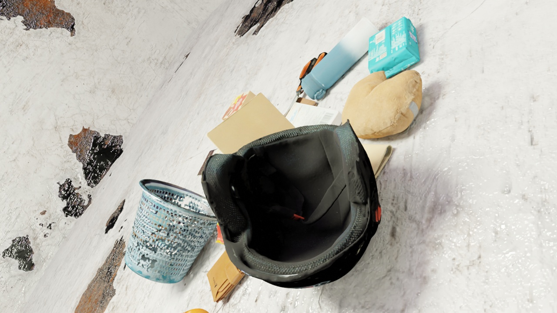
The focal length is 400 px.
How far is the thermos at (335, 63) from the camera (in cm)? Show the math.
Edges: (374, 25), (306, 94)
Actual size parallel to the image plane ≈ 23.1 cm
Size in pixels = √((374 - 306)² + (94 - 25)²) = 97 px
Distance from the camera = focal length × actual size / size in pixels = 400 × 23.1 / 97 = 95.3 cm
